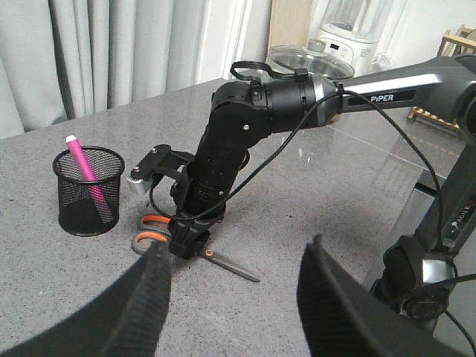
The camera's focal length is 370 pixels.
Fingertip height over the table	31 cm
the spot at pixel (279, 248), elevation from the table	0 cm
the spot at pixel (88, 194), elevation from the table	8 cm
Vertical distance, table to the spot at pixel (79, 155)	11 cm
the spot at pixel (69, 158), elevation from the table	9 cm
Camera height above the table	40 cm
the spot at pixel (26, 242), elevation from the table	0 cm
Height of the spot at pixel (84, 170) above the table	8 cm
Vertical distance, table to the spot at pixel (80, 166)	9 cm
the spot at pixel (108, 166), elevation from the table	8 cm
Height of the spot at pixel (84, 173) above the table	8 cm
